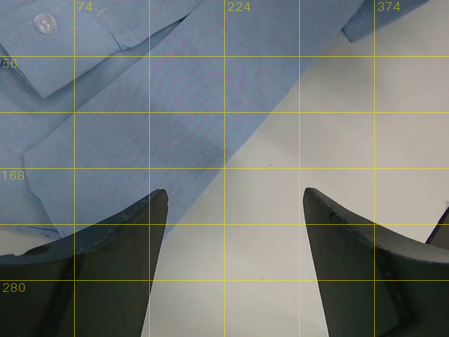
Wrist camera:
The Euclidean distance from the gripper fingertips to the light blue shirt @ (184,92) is 10 centimeters.
